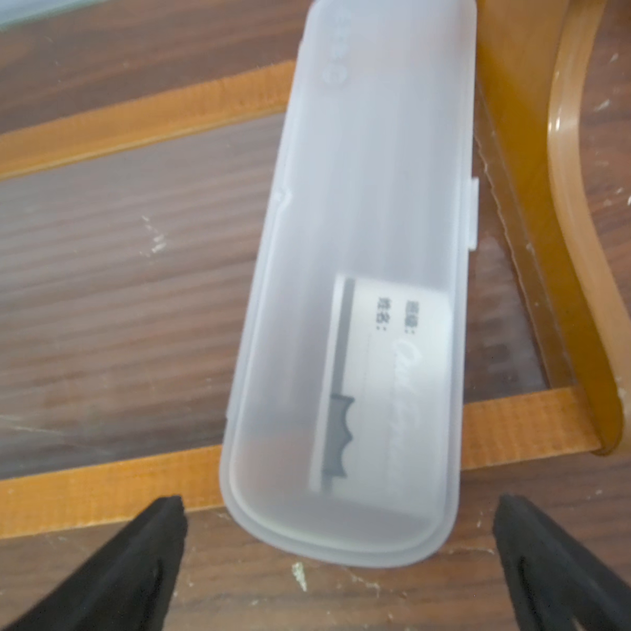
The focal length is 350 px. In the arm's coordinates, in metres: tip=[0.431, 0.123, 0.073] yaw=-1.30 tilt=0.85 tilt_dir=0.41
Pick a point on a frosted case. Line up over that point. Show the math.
Frosted case: at (346, 401)
Spot straight below the gripper: (330, 511)
Error right in the image ≈ 0.005 m
Error up in the image ≈ 0.031 m
Image right, in the arm's axes = (cos(yaw), sin(yaw)) = (cos(-1.30), sin(-1.30)) = (0.267, -0.964)
Image up, in the arm's axes = (-sin(yaw), cos(yaw)) = (0.964, 0.267)
Move = error right × image right + error up × image up = 0.005 × (0.267, -0.964) + 0.031 × (0.964, 0.267) = (0.031, 0.003) m
New position = tip + move = (0.431, 0.123) + (0.031, 0.003) = (0.462, 0.126) m
Distance to move = √(0.031² + 0.003²) = 0.031 m
Lined up to begin with (within 0.02 m)? 0.031 ≥ 0.02, so no
